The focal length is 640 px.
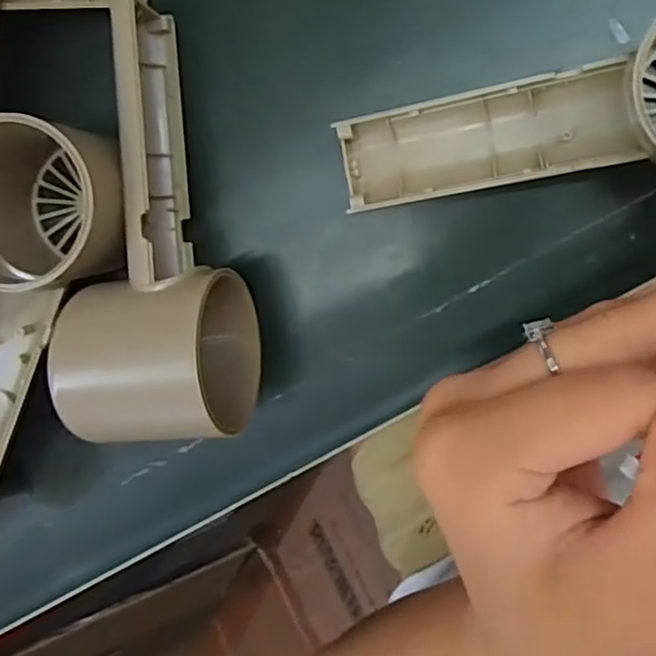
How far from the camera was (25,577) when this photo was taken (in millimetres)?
298

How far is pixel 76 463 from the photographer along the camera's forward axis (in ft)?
0.927

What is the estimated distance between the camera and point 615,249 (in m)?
0.228

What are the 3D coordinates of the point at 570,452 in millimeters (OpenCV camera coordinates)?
(53, 25, 139)

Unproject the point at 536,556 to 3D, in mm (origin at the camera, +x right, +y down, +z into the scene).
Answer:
(45, 47, 142)

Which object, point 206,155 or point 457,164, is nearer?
point 457,164

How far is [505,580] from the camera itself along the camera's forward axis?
0.480 feet

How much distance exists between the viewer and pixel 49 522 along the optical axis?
0.956 ft

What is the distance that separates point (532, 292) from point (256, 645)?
438 mm

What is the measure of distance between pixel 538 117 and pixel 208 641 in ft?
1.516

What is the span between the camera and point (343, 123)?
0.739 feet

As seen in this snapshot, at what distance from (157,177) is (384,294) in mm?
97

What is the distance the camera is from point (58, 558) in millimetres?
294

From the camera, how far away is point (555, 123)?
20.5 centimetres

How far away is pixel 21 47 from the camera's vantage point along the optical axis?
0.775ft

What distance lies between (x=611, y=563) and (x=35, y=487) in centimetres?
23.4

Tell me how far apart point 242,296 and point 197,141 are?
0.064 m

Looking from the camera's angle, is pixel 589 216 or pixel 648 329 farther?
pixel 589 216

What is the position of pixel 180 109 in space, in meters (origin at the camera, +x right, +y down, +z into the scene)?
(-0.057, -0.087, 0.244)

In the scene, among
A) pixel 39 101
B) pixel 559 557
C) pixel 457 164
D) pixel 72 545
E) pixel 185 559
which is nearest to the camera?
pixel 559 557

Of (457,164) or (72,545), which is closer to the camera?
(457,164)

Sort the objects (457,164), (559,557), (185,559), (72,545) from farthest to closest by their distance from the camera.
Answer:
(185,559) → (72,545) → (457,164) → (559,557)

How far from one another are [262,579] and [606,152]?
515 millimetres
